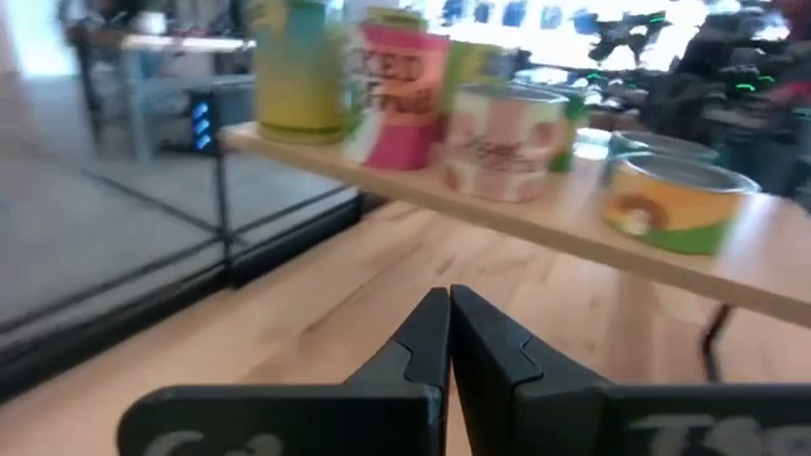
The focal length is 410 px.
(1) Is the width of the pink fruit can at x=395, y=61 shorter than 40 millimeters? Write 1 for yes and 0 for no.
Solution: 0
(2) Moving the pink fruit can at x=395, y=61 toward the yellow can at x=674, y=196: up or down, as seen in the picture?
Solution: Down.
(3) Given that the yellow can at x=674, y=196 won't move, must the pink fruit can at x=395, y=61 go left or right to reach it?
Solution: Right.
